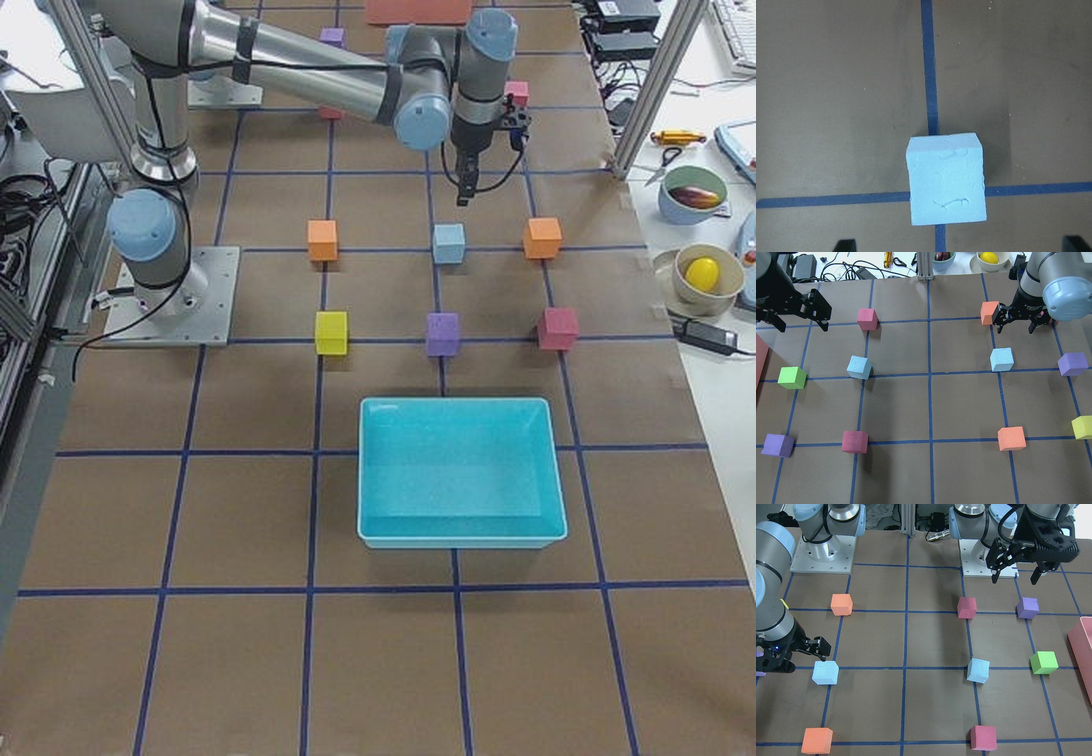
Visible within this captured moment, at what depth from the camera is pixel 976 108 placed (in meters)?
0.307

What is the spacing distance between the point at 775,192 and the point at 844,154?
0.079 meters

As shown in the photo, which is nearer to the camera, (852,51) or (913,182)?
(913,182)

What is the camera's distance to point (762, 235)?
34.0 cm

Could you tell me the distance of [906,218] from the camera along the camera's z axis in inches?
13.03

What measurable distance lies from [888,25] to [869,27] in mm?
17

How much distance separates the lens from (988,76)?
0.989 ft

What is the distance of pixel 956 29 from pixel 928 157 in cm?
11.8

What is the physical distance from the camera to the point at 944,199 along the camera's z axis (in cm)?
26.3

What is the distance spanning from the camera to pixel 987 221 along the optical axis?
32.8 centimetres

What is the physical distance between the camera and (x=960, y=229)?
0.330m

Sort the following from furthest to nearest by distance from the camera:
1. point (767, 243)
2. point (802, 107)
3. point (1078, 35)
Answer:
point (767, 243) > point (802, 107) > point (1078, 35)

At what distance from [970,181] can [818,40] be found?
0.596 feet

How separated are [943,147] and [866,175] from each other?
9.6 centimetres

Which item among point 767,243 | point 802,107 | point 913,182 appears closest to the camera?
point 913,182

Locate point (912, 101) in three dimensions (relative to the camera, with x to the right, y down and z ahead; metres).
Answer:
(-0.011, -0.023, 0.309)

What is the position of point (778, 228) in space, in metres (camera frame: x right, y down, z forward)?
(-0.143, 0.101, 0.338)

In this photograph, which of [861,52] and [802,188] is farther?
[802,188]

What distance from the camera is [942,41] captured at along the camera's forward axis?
0.297 m

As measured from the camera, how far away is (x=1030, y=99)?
30.3 cm

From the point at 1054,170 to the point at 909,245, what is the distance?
159 mm

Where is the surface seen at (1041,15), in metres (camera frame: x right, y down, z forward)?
(0.103, -0.097, 0.289)
